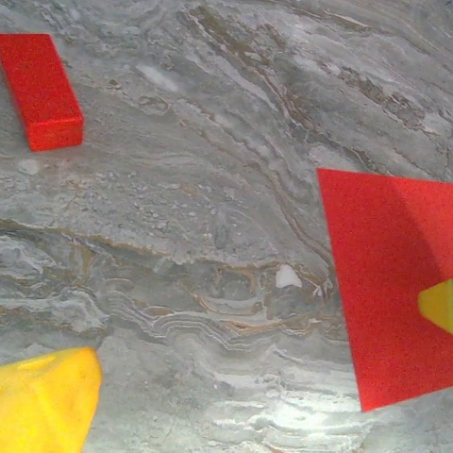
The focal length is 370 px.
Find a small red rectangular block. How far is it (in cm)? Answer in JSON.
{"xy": [38, 92], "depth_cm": 20.6}
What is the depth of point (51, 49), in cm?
21.7
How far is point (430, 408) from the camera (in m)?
0.294
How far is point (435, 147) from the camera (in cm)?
42.0
